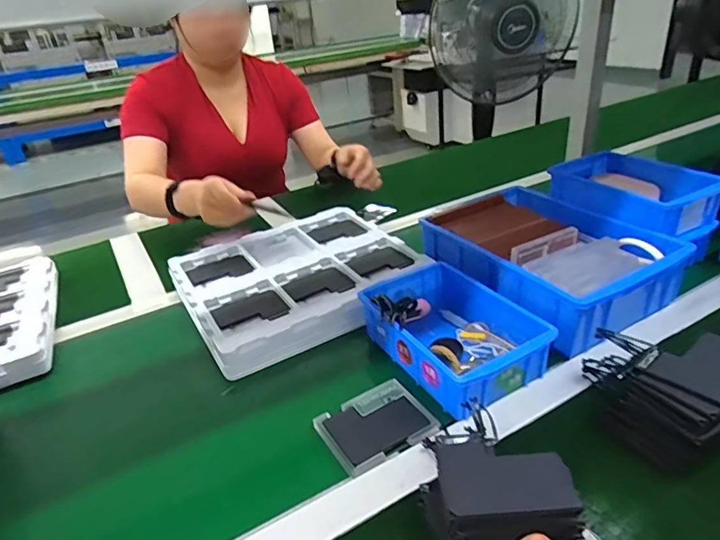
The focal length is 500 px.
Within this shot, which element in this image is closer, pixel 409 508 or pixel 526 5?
pixel 409 508

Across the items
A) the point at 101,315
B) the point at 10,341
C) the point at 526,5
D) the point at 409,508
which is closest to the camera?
the point at 409,508

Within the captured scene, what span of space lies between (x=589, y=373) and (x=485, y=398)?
0.422ft

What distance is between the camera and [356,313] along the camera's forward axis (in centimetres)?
62.8

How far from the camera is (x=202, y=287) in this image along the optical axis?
71.2 cm

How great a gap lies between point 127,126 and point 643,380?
983 mm

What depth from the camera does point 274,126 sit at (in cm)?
115.5

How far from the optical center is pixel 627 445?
449 millimetres

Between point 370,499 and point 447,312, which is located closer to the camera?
point 370,499

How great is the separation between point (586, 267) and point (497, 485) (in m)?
0.338

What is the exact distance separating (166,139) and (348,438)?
2.623 ft

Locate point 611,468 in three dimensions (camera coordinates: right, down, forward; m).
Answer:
(0.222, 0.175, 0.440)

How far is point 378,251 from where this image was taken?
2.521 ft

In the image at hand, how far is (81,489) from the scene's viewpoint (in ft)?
1.702

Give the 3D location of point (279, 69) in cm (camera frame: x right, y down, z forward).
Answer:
(-17.8, -44.2, 109.4)

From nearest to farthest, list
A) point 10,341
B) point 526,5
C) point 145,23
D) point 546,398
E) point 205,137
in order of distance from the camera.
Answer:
point 546,398 → point 10,341 → point 145,23 → point 205,137 → point 526,5

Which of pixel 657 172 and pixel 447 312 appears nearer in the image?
pixel 447 312

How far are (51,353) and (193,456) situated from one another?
9.31 inches

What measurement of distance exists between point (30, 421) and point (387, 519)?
17.12 inches

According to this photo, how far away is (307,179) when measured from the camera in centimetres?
132.3

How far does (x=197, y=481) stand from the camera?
55.5 centimetres

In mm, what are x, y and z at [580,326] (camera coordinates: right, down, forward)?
(246, 64, 556)

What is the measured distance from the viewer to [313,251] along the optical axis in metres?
0.779
